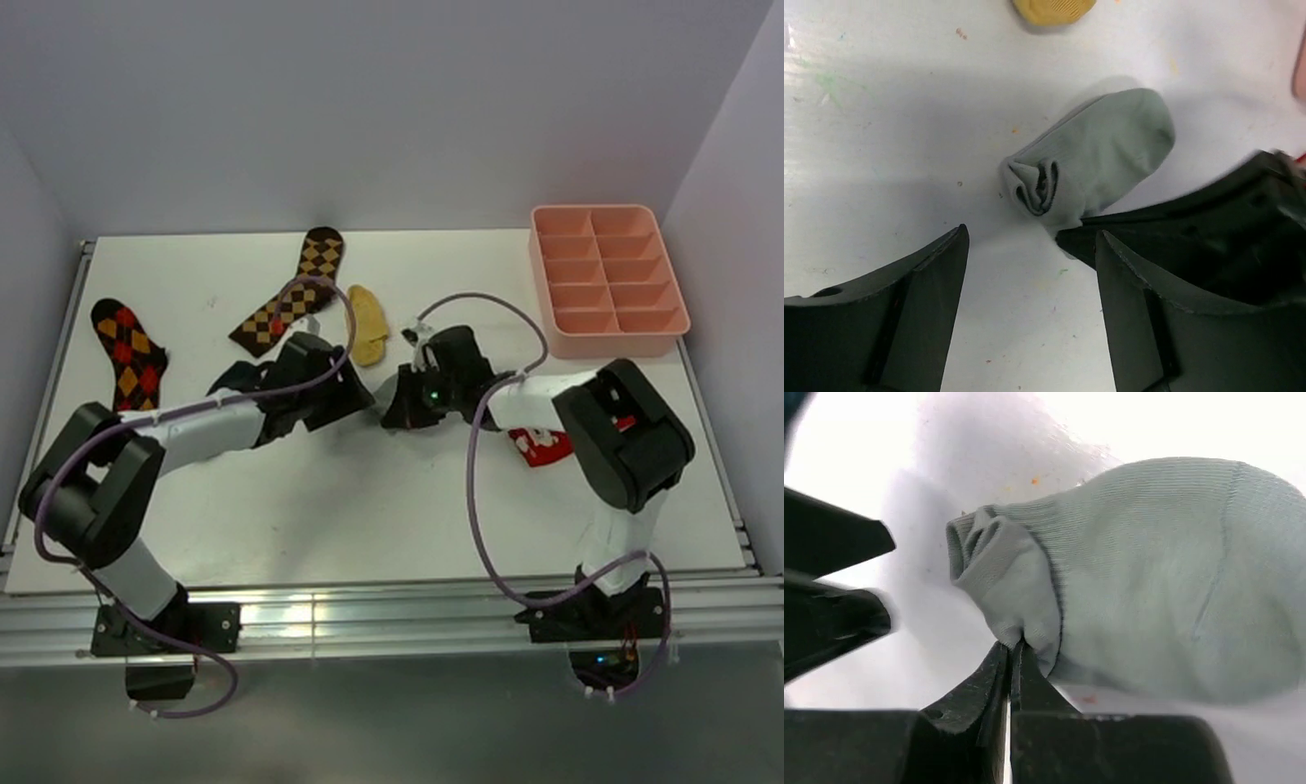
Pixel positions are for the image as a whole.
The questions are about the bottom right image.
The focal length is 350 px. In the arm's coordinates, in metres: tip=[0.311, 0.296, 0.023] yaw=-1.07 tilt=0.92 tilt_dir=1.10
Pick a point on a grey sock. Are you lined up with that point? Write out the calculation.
Grey sock: pixel (1154, 572)
Going straight down, the gripper lands at: (1025, 644)
Error right in the picture ≈ 0.055 m
Error up in the picture ≈ 0.034 m
Picture right, in the arm's axes = (cos(yaw), sin(yaw)) = (cos(-1.07), sin(-1.07)) = (0.480, -0.877)
Picture up, in the arm's axes = (-sin(yaw), cos(yaw)) = (0.877, 0.480)
Move = error right × picture right + error up × picture up = 0.055 × (0.480, -0.877) + 0.034 × (0.877, 0.480) = (0.056, -0.032) m
Goal = tip + move = (0.311, 0.296) + (0.056, -0.032) = (0.367, 0.264) m
Distance to move = √(0.056² + (-0.032)²) = 0.064 m
Lined up (within 0.02 m)? 0.064 ≥ 0.02, so no
